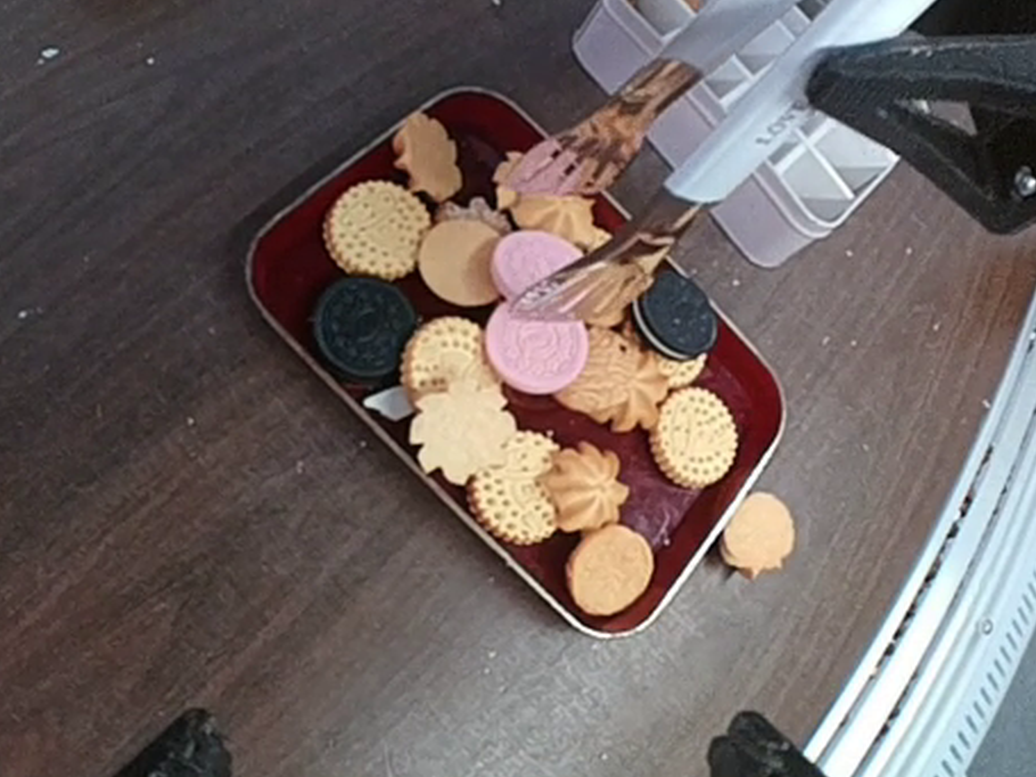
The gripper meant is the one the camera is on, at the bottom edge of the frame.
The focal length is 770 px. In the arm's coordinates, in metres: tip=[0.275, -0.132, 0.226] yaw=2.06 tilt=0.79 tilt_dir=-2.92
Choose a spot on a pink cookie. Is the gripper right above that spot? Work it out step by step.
Pink cookie: at (538, 358)
Where the gripper would land: (332, 656)
Offset right in the image ~ 0.079 m
Offset up in the image ~ 0.125 m
Image right, in the arm's axes = (cos(yaw), sin(yaw)) = (cos(2.06), sin(2.06)) = (-0.470, 0.883)
Image up, in the arm's axes = (-sin(yaw), cos(yaw)) = (-0.883, -0.470)
Move = offset right * image right + offset up * image up = 0.079 * (-0.470, 0.883) + 0.125 * (-0.883, -0.470) = (-0.148, 0.011) m
Target = tip + move = (0.275, -0.132) + (-0.148, 0.011) = (0.127, -0.121) m
Distance to move = sqrt((-0.148)**2 + 0.011**2) = 0.148 m
Lined up (within 0.02 m)? 0.148 >= 0.02, so no
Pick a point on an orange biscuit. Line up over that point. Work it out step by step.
Orange biscuit: at (609, 570)
Where the gripper would land: (332, 656)
Offset right in the image ~ 0.116 m
Offset up in the image ~ 0.038 m
Image right, in the arm's axes = (cos(yaw), sin(yaw)) = (cos(2.06), sin(2.06)) = (-0.470, 0.883)
Image up, in the arm's axes = (-sin(yaw), cos(yaw)) = (-0.883, -0.470)
Move = offset right * image right + offset up * image up = 0.116 * (-0.470, 0.883) + 0.038 * (-0.883, -0.470) = (-0.088, 0.085) m
Target = tip + move = (0.275, -0.132) + (-0.088, 0.085) = (0.187, -0.047) m
Distance to move = sqrt((-0.088)**2 + 0.085**2) = 0.122 m
Lined up to begin with (within 0.02 m)? 0.122 >= 0.02, so no
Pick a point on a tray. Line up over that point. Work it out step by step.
Tray: at (290, 267)
Where the gripper would land: (332, 656)
Offset right in the image ~ -0.028 m
Offset up in the image ~ 0.166 m
Image right, in the arm's axes = (cos(yaw), sin(yaw)) = (cos(2.06), sin(2.06)) = (-0.470, 0.883)
Image up, in the arm's axes = (-sin(yaw), cos(yaw)) = (-0.883, -0.470)
Move = offset right * image right + offset up * image up = -0.028 * (-0.470, 0.883) + 0.166 * (-0.883, -0.470) = (-0.133, -0.103) m
Target = tip + move = (0.275, -0.132) + (-0.133, -0.103) = (0.142, -0.235) m
Distance to move = sqrt((-0.133)**2 + (-0.103)**2) = 0.168 m
Lined up to begin with (within 0.02 m)? 0.168 >= 0.02, so no
